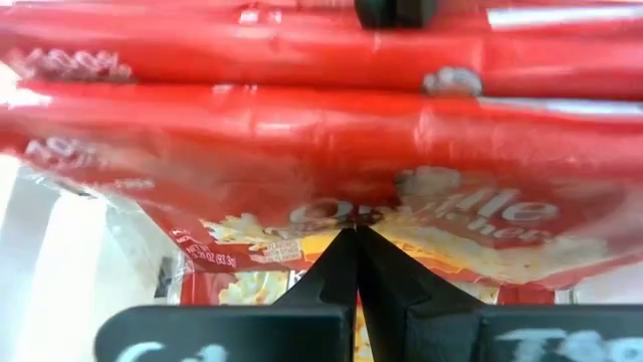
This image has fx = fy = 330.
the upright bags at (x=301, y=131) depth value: 6.4 cm
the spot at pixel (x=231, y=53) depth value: 6.4 cm
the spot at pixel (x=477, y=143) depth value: 6.3 cm
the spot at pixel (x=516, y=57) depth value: 6.1 cm
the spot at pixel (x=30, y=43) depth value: 6.5 cm
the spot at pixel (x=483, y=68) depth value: 6.2 cm
